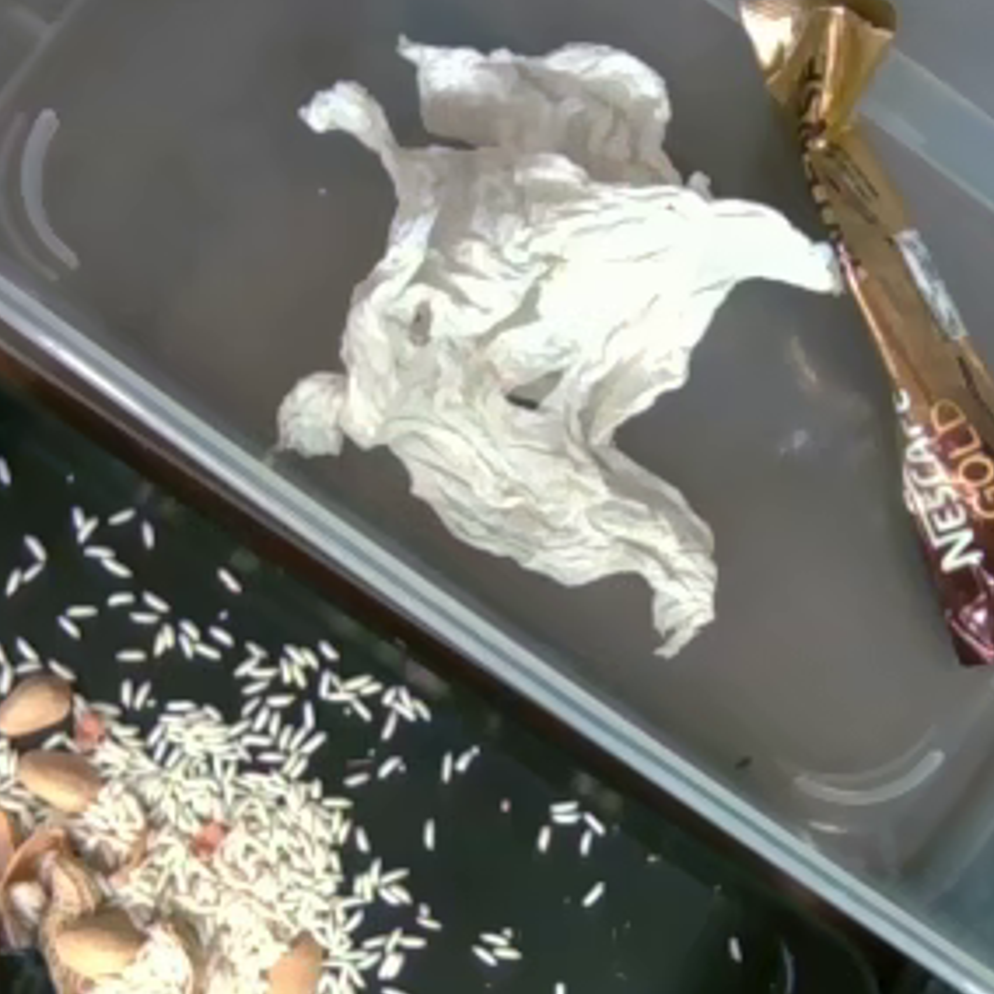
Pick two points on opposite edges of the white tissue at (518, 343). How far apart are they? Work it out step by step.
Physical size ≈ 11.3 cm
Edges: (430, 505), (660, 85)
Size in the image = √((660 − 430)² + (505 − 85)²) = 479 px
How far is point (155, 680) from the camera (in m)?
0.271
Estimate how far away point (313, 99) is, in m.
0.260
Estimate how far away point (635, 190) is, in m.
0.240
